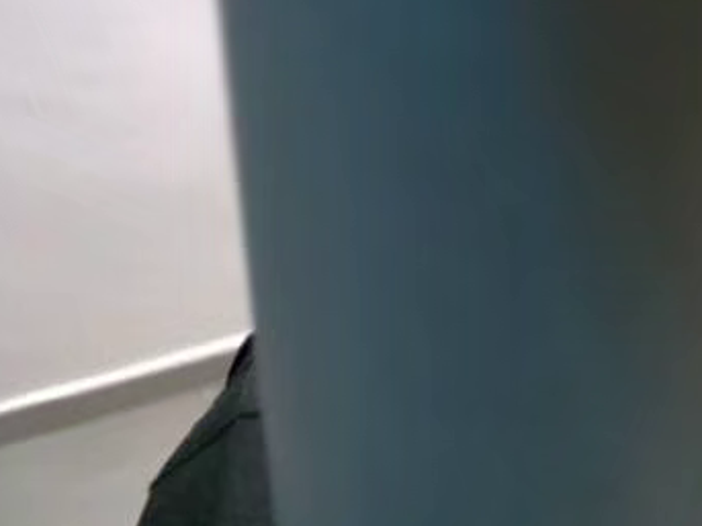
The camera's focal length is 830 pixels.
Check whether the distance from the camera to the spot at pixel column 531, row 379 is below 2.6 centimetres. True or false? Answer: false
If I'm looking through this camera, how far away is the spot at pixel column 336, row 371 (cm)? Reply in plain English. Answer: Relative to the camera, the spot at pixel column 336, row 371 sits at a depth of 6.6 centimetres.
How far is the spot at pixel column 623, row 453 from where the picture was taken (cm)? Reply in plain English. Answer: The camera's distance to the spot at pixel column 623, row 453 comes out to 6.0 centimetres.
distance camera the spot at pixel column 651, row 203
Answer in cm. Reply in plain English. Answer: By my estimate, the spot at pixel column 651, row 203 is 5.1 centimetres from the camera.
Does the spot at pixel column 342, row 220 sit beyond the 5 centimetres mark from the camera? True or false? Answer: true
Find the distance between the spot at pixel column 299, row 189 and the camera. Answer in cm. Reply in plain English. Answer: The camera is separated from the spot at pixel column 299, row 189 by 6.8 centimetres.
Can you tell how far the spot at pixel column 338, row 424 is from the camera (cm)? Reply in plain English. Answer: Measured from the camera, the spot at pixel column 338, row 424 is 6.8 centimetres away.
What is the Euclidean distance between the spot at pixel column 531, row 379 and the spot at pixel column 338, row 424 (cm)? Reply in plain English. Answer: A string stretched from the spot at pixel column 531, row 379 to the spot at pixel column 338, row 424 would measure 1.8 centimetres.
